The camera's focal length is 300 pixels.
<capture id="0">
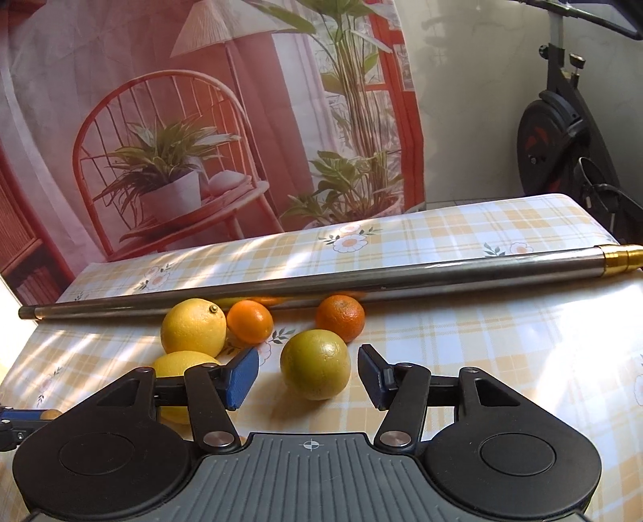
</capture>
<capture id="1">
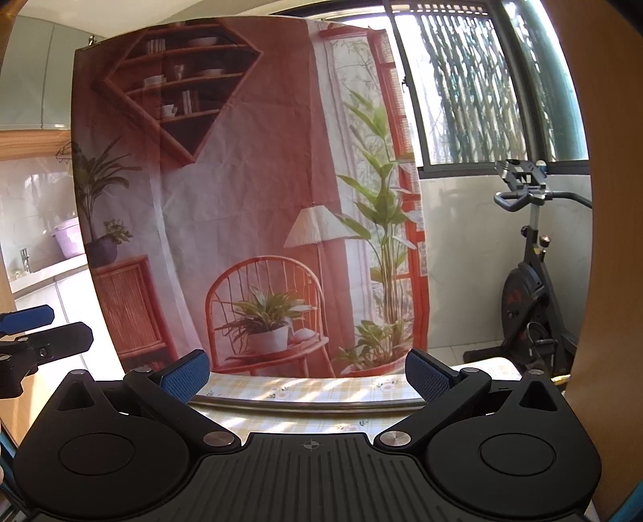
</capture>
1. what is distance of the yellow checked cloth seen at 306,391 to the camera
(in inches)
29.1 in
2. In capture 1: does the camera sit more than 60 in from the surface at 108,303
No
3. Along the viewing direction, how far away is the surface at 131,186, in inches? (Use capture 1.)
29.5 in
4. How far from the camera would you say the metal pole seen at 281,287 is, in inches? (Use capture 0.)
10.1 in
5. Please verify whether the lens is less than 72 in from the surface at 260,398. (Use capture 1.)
Yes
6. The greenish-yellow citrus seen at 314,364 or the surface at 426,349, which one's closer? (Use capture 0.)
The greenish-yellow citrus seen at 314,364
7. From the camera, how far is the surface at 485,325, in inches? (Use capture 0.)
7.8 in
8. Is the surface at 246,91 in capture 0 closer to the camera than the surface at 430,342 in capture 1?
Yes
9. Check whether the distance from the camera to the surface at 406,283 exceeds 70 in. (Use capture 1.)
No
